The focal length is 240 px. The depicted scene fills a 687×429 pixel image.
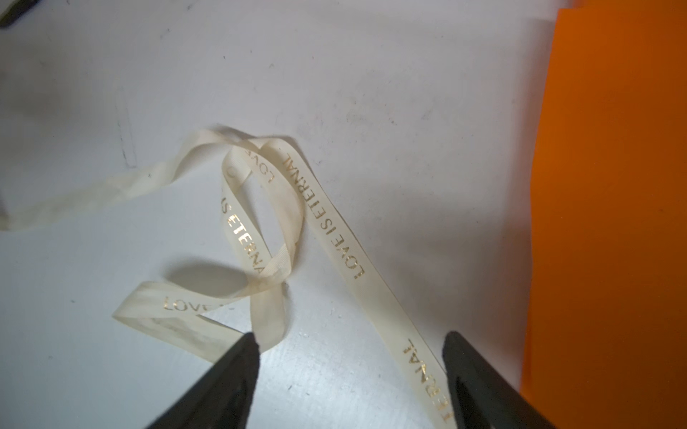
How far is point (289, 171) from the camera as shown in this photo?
0.206m

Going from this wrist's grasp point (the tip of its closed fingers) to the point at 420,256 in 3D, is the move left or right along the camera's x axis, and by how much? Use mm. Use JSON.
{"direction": "right", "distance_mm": 53}

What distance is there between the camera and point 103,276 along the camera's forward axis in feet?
0.689

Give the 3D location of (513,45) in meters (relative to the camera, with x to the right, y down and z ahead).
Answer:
(0.138, -0.130, 0.203)

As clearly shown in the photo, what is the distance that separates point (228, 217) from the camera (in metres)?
0.205

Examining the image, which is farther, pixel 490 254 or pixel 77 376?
pixel 77 376

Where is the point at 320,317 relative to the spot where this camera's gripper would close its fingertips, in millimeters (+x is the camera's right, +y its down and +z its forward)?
(-22, 26, 86)

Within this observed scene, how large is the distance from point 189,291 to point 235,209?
7.2 centimetres

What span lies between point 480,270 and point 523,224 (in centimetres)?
4.5

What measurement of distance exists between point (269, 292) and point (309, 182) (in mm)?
88

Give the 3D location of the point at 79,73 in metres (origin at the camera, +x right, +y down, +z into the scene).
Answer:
(-0.295, -0.138, 0.261)

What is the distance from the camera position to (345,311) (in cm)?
17.9

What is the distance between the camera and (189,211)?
21.1 centimetres

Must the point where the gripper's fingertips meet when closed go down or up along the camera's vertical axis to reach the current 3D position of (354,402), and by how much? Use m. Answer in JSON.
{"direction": "down", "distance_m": 0.076}

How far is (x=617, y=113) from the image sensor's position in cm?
15.8

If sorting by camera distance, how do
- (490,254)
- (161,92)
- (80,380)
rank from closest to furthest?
(490,254)
(80,380)
(161,92)

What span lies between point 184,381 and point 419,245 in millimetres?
206

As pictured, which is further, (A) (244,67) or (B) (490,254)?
(A) (244,67)

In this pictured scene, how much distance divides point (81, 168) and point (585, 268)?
423 mm

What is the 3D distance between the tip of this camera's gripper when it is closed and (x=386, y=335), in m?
0.090

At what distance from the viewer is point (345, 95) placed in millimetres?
214

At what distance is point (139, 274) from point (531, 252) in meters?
0.314

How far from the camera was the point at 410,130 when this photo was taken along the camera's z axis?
200mm

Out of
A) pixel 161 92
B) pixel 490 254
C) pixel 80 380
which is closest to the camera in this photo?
pixel 490 254

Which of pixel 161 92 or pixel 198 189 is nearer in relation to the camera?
pixel 198 189

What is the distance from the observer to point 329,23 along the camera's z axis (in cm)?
23.1

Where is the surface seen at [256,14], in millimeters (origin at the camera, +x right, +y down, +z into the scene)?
(-96, -186, 245)
